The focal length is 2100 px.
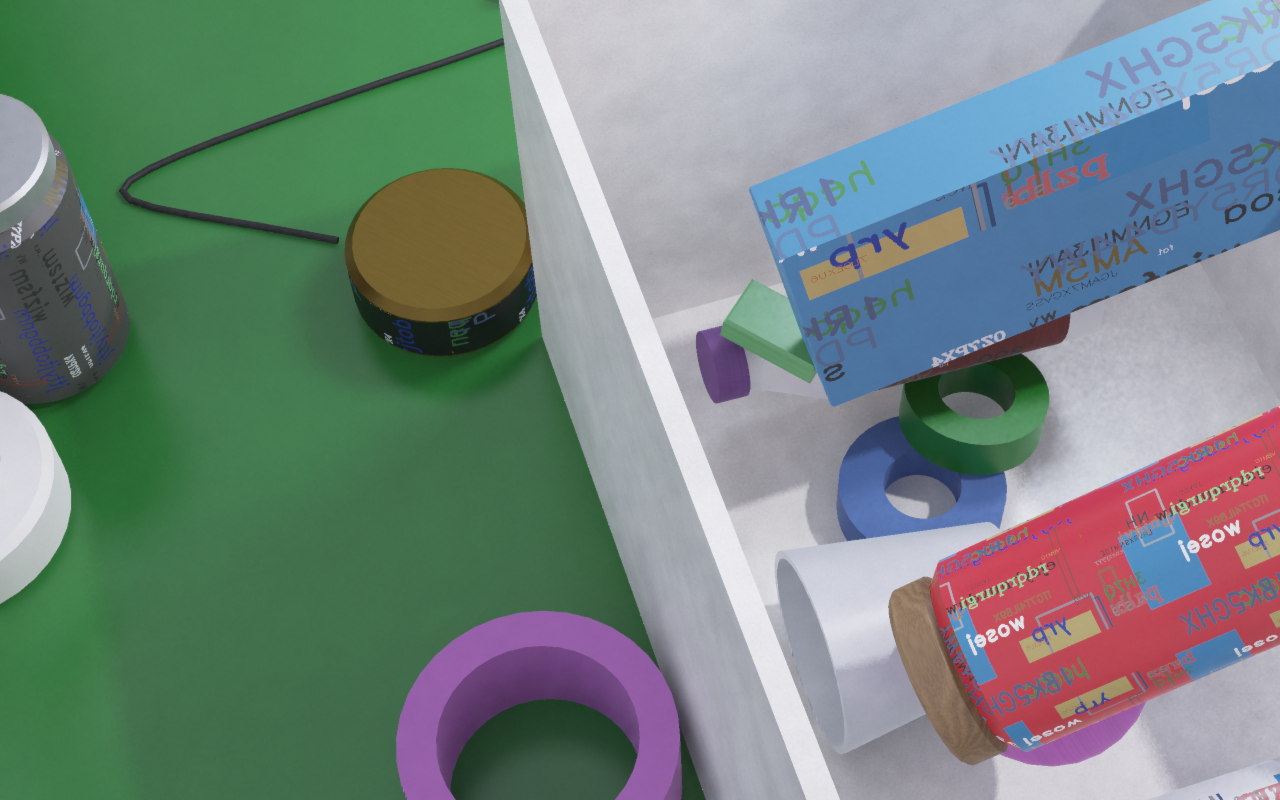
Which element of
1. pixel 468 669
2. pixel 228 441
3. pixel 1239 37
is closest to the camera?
pixel 1239 37

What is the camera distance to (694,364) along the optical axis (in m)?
0.925

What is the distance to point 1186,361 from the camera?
3.009 feet

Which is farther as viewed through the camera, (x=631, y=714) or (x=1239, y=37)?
(x=631, y=714)

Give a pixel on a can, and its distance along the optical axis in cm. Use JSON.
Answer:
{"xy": [441, 262], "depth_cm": 92.0}

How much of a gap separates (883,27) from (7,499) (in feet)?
1.321

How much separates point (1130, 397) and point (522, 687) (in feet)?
0.960

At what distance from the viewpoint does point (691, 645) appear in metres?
0.733

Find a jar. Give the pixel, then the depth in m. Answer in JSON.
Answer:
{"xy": [1101, 599], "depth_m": 0.642}

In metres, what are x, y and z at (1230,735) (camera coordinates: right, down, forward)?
(0.231, 0.131, 0.822)

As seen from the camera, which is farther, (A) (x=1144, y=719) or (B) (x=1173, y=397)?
(B) (x=1173, y=397)

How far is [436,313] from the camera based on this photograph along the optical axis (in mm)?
907

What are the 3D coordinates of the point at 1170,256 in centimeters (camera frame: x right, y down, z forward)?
(19.6, -5.3, 77.7)

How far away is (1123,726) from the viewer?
0.728 metres

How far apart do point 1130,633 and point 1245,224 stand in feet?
0.668

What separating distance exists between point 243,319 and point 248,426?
0.058 meters

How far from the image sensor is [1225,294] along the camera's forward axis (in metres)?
0.928

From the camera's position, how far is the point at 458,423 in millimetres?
916

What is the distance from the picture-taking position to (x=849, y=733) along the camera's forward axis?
30.56 inches
